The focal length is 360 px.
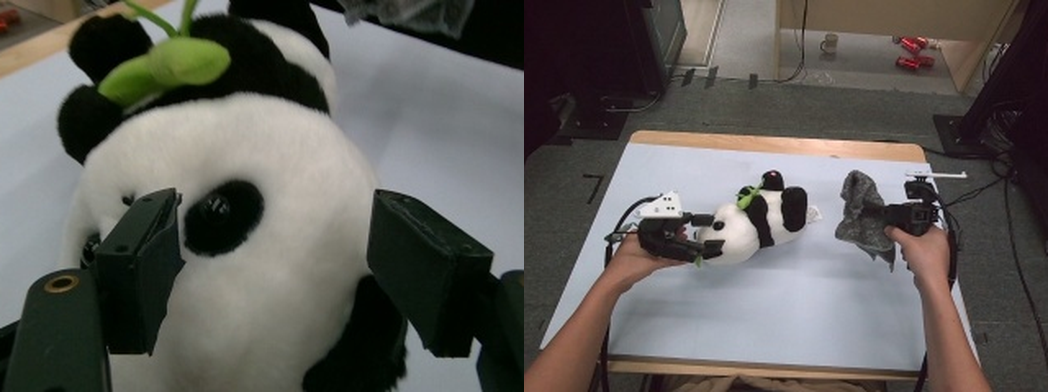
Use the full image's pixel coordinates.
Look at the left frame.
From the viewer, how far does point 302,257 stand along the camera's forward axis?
13.8cm

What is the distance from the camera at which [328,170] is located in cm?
14.6

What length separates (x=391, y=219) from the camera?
0.088 m

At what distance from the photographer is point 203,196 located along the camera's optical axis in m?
0.139

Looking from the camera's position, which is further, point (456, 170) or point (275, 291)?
point (456, 170)

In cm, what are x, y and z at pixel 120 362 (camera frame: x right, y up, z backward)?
(-4.4, -5.2, -10.7)

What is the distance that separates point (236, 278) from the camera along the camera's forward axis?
13.3 cm

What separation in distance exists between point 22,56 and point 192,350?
0.403 meters

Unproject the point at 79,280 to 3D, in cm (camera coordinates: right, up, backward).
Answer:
(-3.6, -1.7, -6.8)

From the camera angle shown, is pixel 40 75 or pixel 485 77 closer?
pixel 40 75

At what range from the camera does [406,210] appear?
0.087 meters

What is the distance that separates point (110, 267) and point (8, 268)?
174 mm

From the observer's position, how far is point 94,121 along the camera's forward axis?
0.553ft

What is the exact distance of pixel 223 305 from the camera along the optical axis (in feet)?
0.420

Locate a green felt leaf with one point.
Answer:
(162, 69)

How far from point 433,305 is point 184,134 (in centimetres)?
10.5

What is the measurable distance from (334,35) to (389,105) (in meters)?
0.154

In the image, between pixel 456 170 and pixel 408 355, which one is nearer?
pixel 408 355
